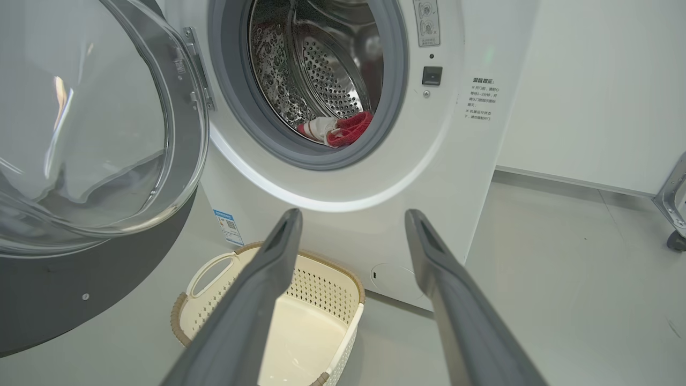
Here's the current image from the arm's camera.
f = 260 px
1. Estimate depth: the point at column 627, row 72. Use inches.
23.4 in
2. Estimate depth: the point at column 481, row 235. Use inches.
27.8 in
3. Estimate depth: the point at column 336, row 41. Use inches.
26.1 in
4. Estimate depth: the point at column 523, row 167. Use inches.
32.0 in
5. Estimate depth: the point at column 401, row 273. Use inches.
18.8 in
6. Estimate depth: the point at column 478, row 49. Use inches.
10.1 in
